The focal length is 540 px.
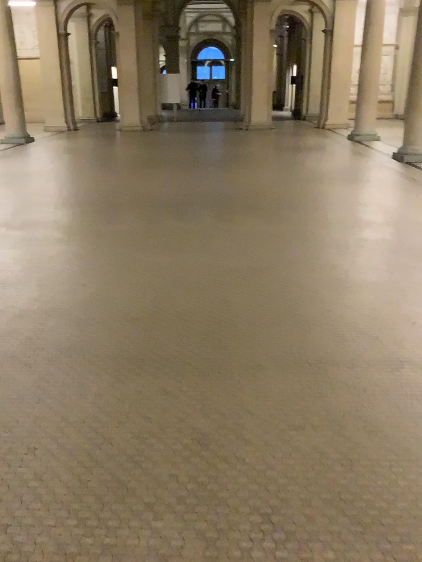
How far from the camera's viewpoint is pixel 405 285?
4.21 m

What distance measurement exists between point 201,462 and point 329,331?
1.52 meters

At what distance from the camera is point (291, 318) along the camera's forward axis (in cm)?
362

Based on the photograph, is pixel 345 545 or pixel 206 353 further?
pixel 206 353

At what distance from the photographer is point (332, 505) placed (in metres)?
2.00

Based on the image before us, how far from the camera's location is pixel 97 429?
243 cm

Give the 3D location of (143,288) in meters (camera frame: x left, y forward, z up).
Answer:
(0.53, 4.14, -0.06)

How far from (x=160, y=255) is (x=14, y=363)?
2.09 metres

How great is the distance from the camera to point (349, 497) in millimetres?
2040

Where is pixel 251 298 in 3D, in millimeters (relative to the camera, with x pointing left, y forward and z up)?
(-298, 3944, -130)

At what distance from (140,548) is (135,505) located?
0.67 ft

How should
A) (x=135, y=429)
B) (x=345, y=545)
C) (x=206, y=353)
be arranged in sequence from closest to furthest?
(x=345, y=545) → (x=135, y=429) → (x=206, y=353)

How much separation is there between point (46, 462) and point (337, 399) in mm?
1406

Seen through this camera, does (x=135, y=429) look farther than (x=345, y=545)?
Yes

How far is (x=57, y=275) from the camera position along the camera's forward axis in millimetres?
4398

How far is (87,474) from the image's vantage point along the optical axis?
2143 mm

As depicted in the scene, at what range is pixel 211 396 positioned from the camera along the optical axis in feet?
8.89

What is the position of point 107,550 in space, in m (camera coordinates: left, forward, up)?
(0.35, 1.79, -0.91)

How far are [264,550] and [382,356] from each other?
1.62 meters

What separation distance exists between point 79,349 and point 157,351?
47 cm

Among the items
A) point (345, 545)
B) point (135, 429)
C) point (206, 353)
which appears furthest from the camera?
point (206, 353)

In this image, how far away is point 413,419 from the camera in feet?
8.26
